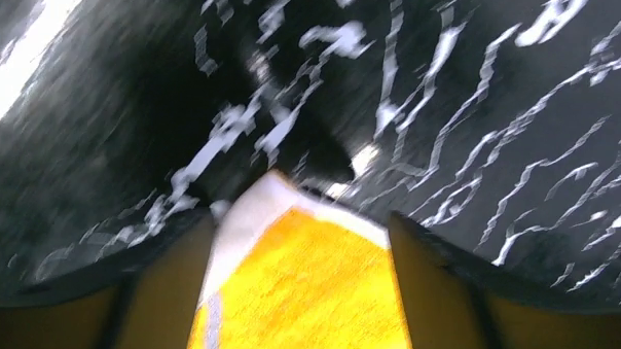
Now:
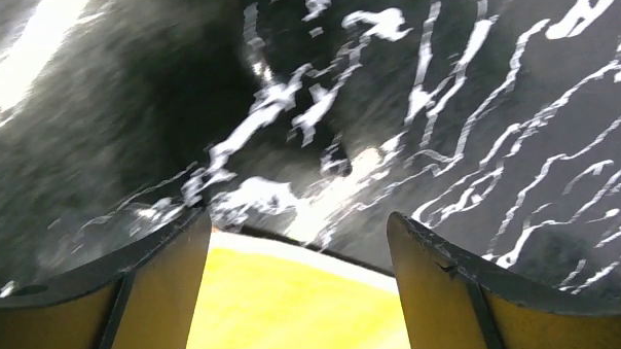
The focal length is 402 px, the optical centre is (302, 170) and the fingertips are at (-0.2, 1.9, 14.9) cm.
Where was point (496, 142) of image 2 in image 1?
[471, 152]
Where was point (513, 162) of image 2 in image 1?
[491, 171]
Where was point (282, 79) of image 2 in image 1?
[240, 102]
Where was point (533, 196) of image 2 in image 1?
[514, 203]
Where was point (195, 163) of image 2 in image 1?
[155, 190]
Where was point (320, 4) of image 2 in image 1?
[274, 23]
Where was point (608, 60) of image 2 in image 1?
[582, 64]
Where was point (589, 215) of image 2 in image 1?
[574, 219]
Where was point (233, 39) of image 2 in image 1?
[185, 64]
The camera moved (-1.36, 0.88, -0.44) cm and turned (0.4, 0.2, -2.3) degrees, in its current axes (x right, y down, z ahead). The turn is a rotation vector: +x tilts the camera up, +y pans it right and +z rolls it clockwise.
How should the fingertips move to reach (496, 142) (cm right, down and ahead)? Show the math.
Same point in image 1: (471, 152)
Lens distortion: small
Without the rotation = (471, 152) rotated by (-0.4, -0.2, 2.3) degrees = (470, 162)
Disparity in x = 470 - 496 = -26 px
Pixels from centre = 470 - 302 = 168 px
Depth = (focal length * move right - pixels from centre * move ahead) / disparity = (402 * (-1.36) - 168 * (-0.44)) / (-26) = (-546.72 - (-73.92)) / (-26) = -472.8 / (-26) = 18.2 cm
Right of the camera = (x - centre x) * depth / focal length = (496 - 302) * 18.2 / 402 = 8.8 cm
Down from the camera = (y - centre y) * depth / focal length = (142 - 170) * 18.2 / 402 = -1.3 cm
Offset = (right, down, depth) - fingertips = (8.8, -1.3, 18.2) - (-0.2, 1.9, 14.9) = (9.0, -3.2, 3.3) cm
If I closed now, would that point be between the fingertips? no
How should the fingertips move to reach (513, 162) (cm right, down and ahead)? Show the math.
Same point in image 1: (491, 171)
Lens distortion: small
Without the rotation = (491, 171) rotated by (-0.4, -0.2, 2.3) degrees = (489, 181)
Disparity in x = 489 - 513 = -24 px
Pixels from centre = 489 - 302 = 187 px
Depth = (focal length * move right - pixels from centre * move ahead) / disparity = (402 * (-1.36) - 187 * (-0.44)) / (-24) = (-546.72 - (-82.28)) / (-24) = -464.44 / (-24) = 19.4 cm
Right of the camera = (x - centre x) * depth / focal length = (513 - 302) * 19.4 / 402 = 10.2 cm
Down from the camera = (y - centre y) * depth / focal length = (162 - 170) * 19.4 / 402 = -0.4 cm
Offset = (right, down, depth) - fingertips = (10.2, -0.4, 19.4) - (-0.2, 1.9, 14.9) = (10.4, -2.3, 4.5) cm
If I closed now, would that point be between the fingertips? no
